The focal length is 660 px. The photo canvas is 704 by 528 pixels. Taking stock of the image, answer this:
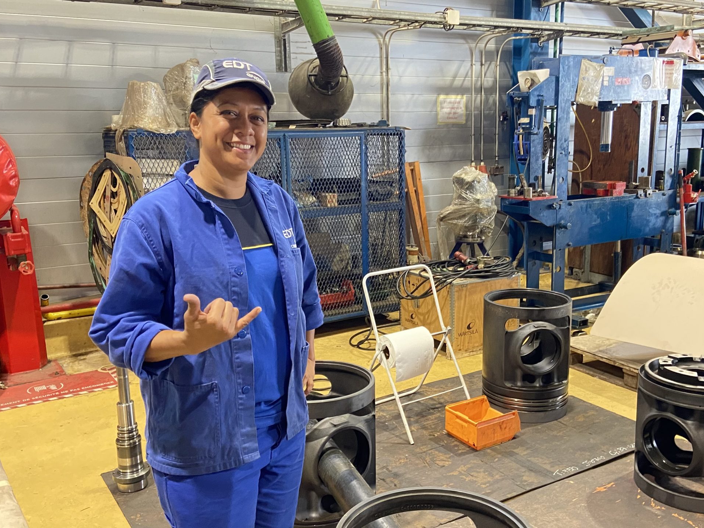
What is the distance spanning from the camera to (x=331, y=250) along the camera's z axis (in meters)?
5.47

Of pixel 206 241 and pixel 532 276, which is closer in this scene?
pixel 206 241

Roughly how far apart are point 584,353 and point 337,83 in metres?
2.74

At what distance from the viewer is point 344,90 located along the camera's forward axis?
5266 millimetres

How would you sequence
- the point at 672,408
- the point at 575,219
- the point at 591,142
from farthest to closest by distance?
the point at 591,142
the point at 575,219
the point at 672,408

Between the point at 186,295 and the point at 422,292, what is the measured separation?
3.86 metres

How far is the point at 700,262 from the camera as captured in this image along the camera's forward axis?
4.09 meters

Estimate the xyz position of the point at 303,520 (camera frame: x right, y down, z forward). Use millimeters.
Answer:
(-185, 985, 2529)

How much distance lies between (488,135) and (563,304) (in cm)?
364

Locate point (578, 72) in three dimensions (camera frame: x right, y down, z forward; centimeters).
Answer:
(175, -148, 499)

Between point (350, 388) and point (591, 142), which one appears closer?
point (350, 388)

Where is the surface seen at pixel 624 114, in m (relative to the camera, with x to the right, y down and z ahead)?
(2.53, -1.38, 5.95)

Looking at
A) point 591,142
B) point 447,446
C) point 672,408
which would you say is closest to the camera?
point 672,408

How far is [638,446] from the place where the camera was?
2841mm

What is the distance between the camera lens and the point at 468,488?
2.97 meters

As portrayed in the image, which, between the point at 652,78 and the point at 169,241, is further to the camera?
the point at 652,78

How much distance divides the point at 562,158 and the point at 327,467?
362 cm

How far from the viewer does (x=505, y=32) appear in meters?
6.15

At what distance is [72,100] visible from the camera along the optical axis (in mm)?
5088

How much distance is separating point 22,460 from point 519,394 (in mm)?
2667

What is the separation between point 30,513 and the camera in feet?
9.72

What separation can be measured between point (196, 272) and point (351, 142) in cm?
405

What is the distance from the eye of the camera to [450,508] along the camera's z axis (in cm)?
157
